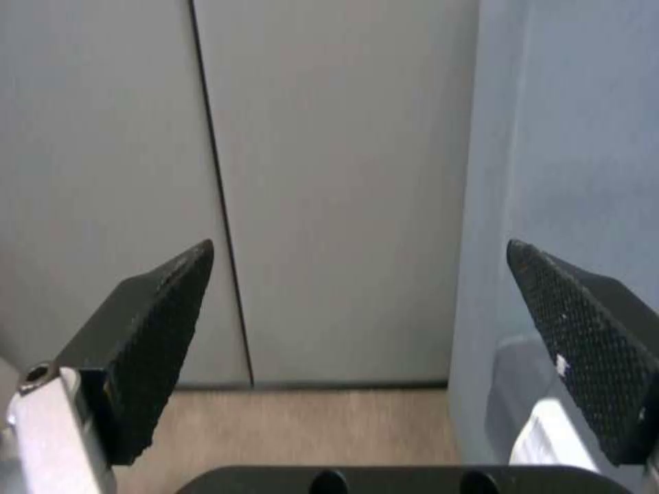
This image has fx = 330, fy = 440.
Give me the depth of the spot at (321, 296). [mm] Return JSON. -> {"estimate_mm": 641}
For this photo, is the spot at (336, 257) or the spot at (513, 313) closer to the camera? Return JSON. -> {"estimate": "spot at (513, 313)"}
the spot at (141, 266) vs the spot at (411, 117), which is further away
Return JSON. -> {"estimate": "spot at (141, 266)"}
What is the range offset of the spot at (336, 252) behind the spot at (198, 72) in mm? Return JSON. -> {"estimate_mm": 105}
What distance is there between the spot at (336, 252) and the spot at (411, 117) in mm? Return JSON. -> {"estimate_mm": 214}
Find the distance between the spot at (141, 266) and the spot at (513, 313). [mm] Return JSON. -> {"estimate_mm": 631}
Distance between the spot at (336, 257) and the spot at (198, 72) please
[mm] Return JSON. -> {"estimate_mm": 313}
